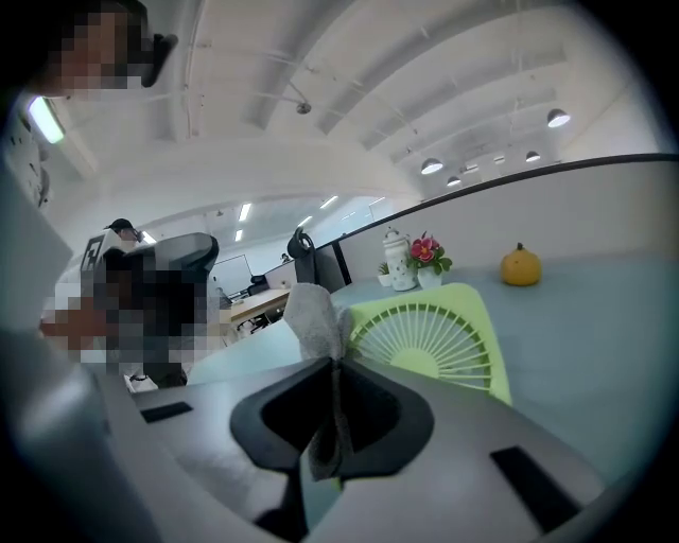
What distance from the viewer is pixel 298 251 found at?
0.961 m

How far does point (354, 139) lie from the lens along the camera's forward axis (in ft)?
10.362

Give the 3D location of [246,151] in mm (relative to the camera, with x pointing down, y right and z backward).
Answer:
(-1897, -1431, -1863)

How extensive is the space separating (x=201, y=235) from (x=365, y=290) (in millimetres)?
543

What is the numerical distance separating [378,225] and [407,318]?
0.584 meters

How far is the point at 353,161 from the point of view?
3246 millimetres

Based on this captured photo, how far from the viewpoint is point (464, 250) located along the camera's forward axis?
0.436 m

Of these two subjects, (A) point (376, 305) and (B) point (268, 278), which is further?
(B) point (268, 278)

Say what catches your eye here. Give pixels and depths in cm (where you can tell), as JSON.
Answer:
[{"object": "cloth", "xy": [311, 315], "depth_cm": 11.4}, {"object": "fan", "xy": [435, 340]}]

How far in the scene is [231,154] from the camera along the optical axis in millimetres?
1732

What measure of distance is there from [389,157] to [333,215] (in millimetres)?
2621

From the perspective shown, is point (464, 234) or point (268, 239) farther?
point (268, 239)

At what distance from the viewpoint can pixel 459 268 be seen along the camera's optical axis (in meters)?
0.458

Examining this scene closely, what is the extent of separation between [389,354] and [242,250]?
5252 mm

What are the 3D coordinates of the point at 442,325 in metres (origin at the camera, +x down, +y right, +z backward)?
(0.043, 0.088, -0.119)

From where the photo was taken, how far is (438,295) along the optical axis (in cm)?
12.6

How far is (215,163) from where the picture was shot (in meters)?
1.611

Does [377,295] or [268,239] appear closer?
[377,295]
